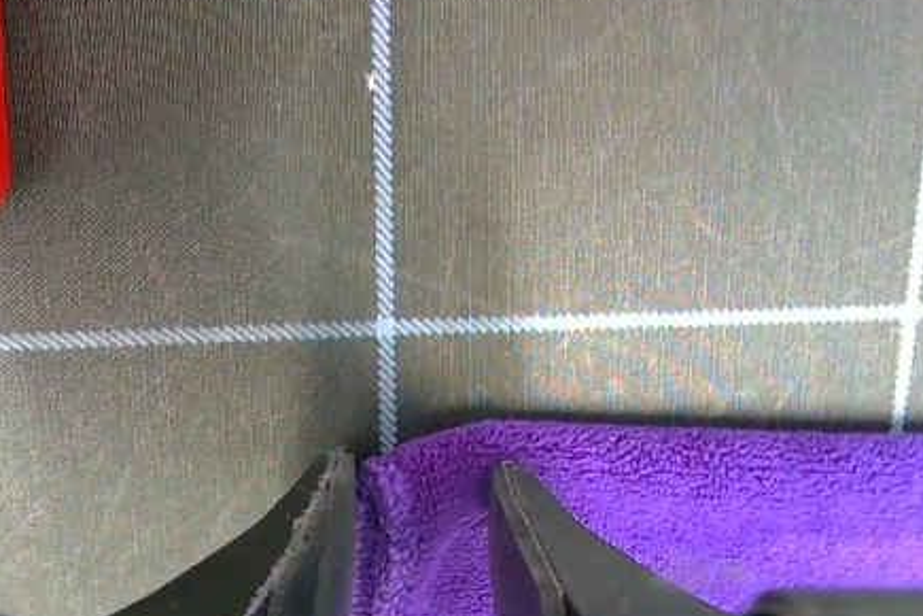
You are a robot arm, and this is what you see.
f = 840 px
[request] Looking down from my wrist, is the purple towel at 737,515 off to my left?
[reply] No
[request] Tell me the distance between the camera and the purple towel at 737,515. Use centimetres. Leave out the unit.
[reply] 16.2
